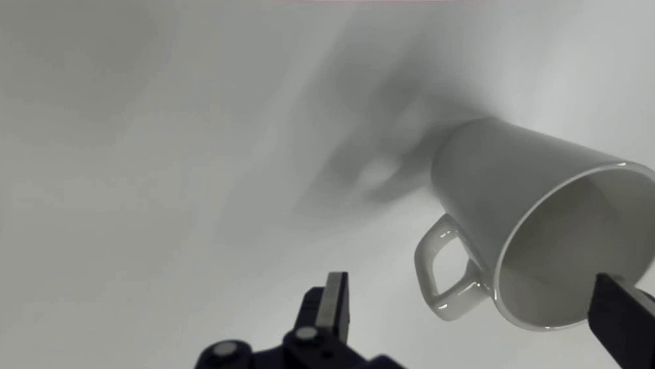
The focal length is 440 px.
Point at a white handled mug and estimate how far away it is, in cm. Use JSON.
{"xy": [555, 217], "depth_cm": 25.0}
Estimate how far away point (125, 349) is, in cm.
28.5
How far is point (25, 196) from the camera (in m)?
0.224
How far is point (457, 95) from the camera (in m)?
0.258
